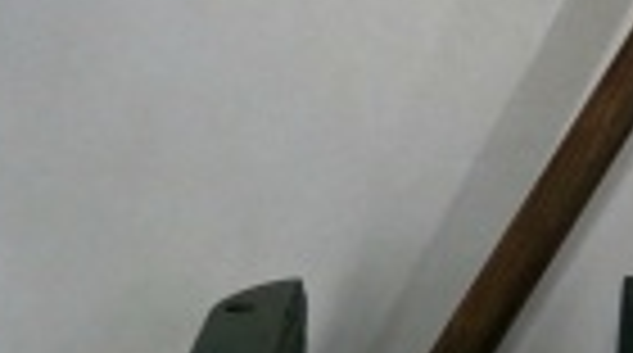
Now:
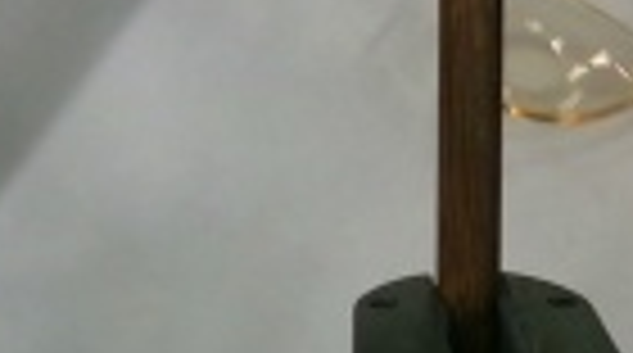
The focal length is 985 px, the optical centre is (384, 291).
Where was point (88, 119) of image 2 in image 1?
out of view
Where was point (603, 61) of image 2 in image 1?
out of view
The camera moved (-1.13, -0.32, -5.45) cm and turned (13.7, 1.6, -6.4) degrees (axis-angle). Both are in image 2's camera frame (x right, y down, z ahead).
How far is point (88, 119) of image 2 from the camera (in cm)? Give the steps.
In image 1: out of view, so can't triangulate
Depth: about 18.4 cm
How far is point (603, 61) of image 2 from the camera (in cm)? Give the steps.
In image 1: out of view, so can't triangulate
Depth: about 19.0 cm
